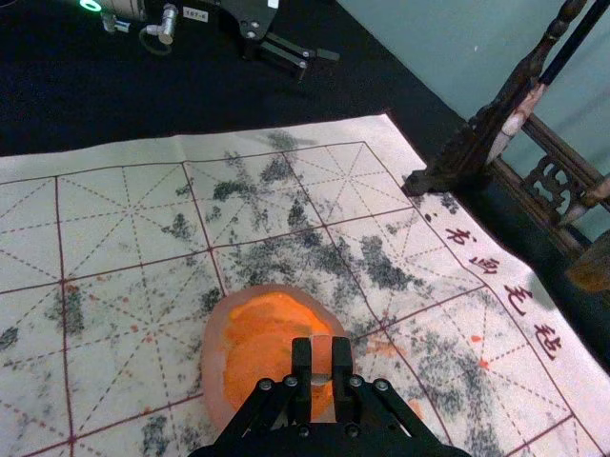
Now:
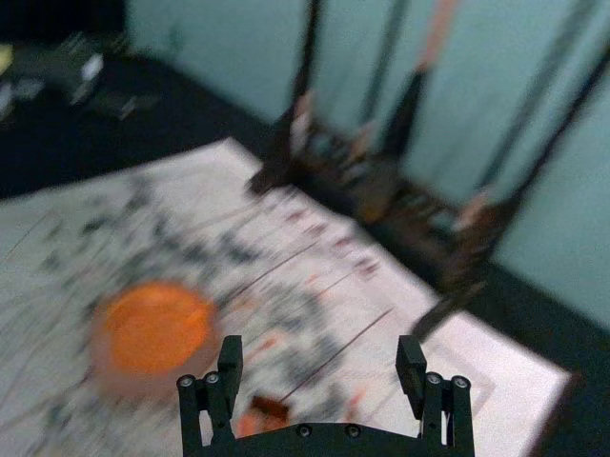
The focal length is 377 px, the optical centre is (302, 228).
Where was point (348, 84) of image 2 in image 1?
[573, 78]
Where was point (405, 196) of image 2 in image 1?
out of view
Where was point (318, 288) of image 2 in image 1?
[481, 357]
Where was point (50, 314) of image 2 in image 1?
[166, 295]
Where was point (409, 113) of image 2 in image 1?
out of view
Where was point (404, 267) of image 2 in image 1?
[597, 353]
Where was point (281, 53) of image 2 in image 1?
[482, 18]
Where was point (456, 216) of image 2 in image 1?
out of view
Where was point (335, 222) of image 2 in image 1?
[510, 262]
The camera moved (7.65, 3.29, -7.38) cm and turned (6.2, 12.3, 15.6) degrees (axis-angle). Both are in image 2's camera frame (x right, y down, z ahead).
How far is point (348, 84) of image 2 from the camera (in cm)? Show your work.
Match in image 1: (573, 78)
Lens distortion: small
Corrected for the turn = (573, 78) rotated by (-6.2, -12.3, -15.6) degrees = (422, 89)
Shift in x = 422 - 348 = 74 px
Pixels from centre = 422 - 302 = 120 px
Depth = (focal length * move right - pixels from centre * move ahead) / shift = (377 * 7.65 - 120 * (-7.38)) / 74 = (2884.05 - (-885.6)) / 74 = 3769.65 / 74 = 50.9 cm
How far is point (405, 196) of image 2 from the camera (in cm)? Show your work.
Match in image 1: out of view, so can't triangulate
Depth by eye ~ 34.5 cm
